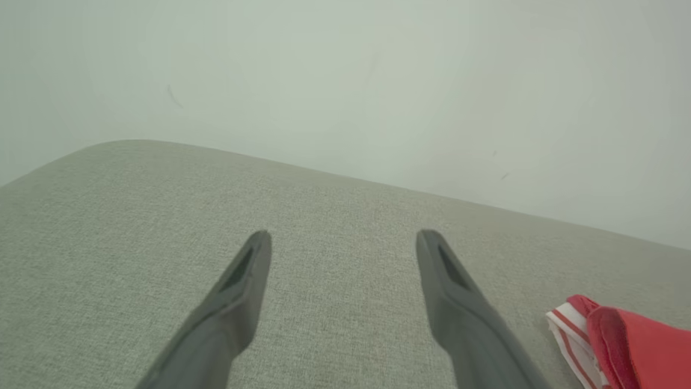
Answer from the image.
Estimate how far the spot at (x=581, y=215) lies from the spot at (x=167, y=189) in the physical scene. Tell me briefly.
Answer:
Looks like 694 millimetres.
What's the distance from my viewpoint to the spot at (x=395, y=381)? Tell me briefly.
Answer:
It's roughly 206 millimetres from the lens.
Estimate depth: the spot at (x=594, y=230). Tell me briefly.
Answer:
484 millimetres, roughly.
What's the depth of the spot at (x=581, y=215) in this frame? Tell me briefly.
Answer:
It's roughly 669 millimetres from the lens.
